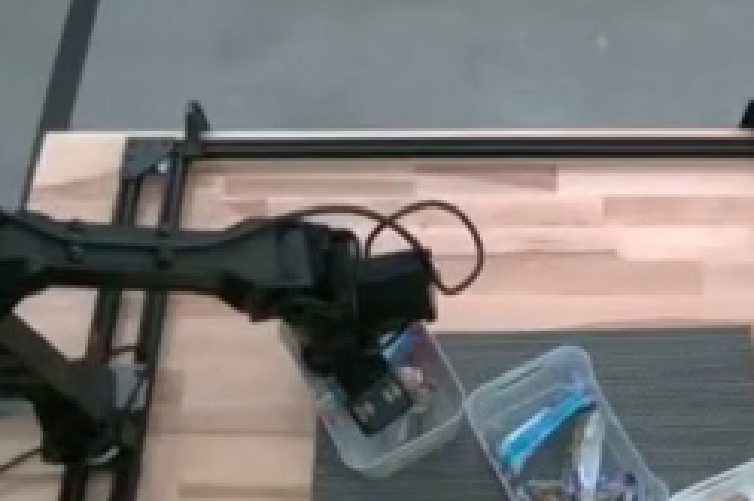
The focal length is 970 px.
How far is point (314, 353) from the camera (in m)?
0.851
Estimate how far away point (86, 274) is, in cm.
68.4
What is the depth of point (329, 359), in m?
0.874
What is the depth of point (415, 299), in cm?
80.4
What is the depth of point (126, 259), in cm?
69.5
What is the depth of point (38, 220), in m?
0.682
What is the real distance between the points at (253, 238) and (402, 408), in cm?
22.2
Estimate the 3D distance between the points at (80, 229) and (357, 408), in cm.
29.1
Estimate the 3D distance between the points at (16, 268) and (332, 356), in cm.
28.5
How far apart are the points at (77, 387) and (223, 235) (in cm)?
27.8
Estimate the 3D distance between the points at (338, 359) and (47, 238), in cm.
28.1
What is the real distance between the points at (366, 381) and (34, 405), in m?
0.297
